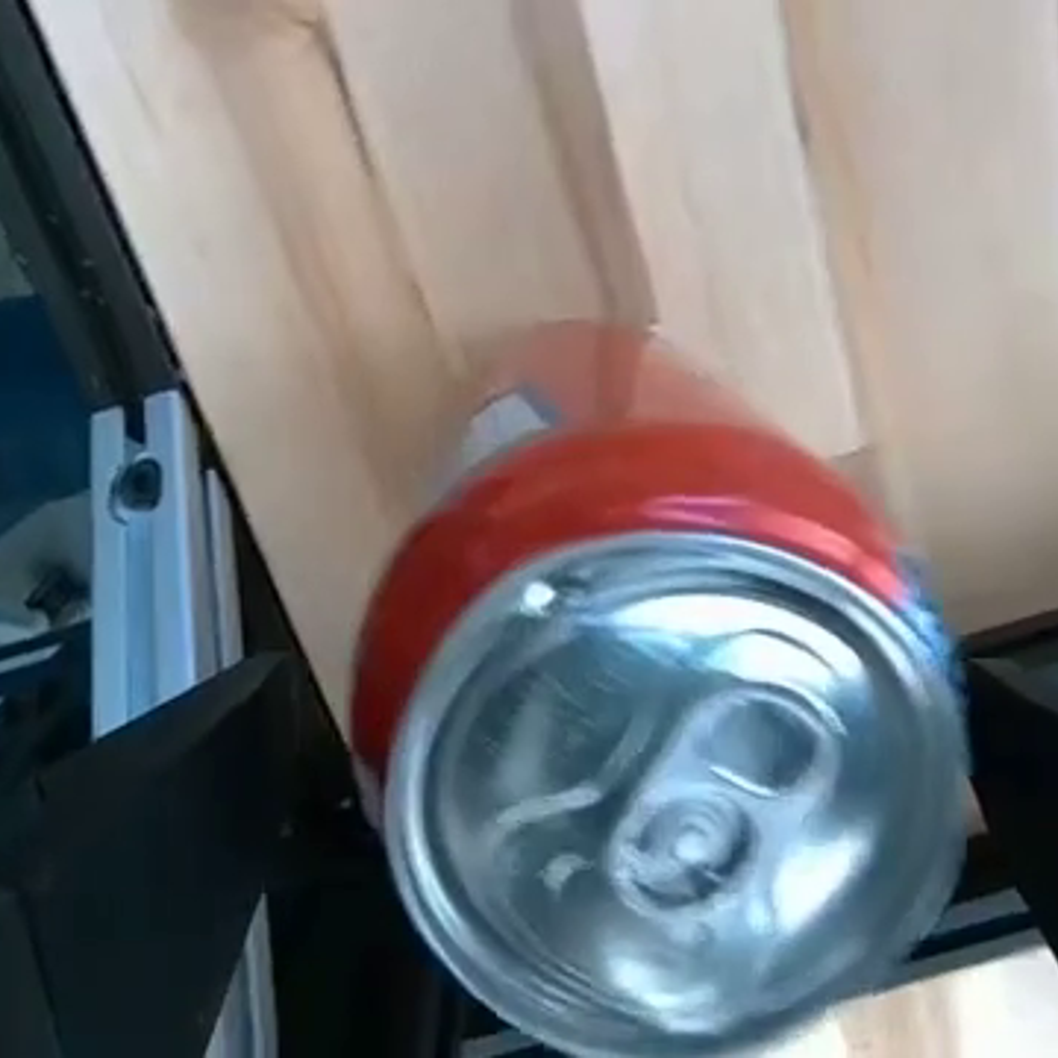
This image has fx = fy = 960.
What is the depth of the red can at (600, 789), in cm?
9.2
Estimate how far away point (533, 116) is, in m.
0.18
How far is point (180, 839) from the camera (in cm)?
7.8
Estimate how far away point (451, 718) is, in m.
0.09
